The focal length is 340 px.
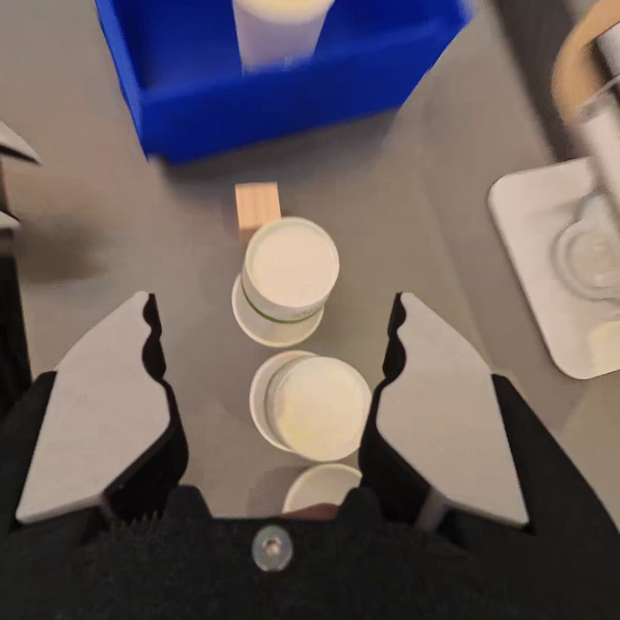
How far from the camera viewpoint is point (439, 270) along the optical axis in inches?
14.44

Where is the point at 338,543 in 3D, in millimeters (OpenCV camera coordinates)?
(4, 34, 50)

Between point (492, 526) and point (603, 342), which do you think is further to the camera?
point (603, 342)

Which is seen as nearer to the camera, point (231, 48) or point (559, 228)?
point (231, 48)

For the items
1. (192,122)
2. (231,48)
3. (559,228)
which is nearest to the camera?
(192,122)

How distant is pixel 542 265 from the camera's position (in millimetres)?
384

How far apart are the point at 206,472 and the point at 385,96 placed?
1.327 ft

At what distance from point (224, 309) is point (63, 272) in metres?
0.155

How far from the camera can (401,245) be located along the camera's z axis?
1.196 feet

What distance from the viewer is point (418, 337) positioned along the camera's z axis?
102 millimetres

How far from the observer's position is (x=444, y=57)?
42.1 cm

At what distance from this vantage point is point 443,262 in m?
0.369

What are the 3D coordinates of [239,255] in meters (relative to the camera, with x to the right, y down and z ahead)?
(-0.073, -0.054, 0.330)

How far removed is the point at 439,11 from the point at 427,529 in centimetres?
41.1

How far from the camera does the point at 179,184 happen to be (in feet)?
1.090

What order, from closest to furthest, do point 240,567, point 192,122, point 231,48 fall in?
point 240,567 → point 192,122 → point 231,48

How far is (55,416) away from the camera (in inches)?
2.66

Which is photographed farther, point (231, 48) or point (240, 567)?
point (231, 48)

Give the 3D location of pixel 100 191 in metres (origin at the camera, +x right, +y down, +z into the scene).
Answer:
(-0.210, -0.118, 0.316)

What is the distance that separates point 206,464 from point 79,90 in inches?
15.60

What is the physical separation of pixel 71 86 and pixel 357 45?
0.291 m

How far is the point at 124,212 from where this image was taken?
316 mm

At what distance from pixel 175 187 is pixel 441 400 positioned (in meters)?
0.334
